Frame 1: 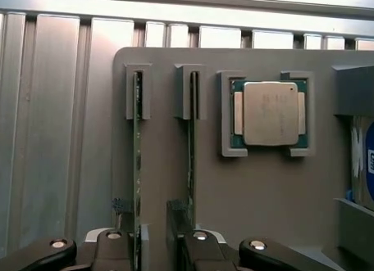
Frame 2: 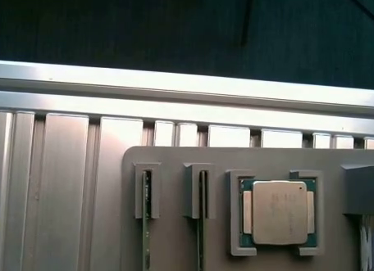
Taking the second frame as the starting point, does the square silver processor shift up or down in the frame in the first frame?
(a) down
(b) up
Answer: (b) up
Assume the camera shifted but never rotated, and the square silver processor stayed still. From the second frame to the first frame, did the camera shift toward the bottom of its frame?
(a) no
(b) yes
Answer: (b) yes
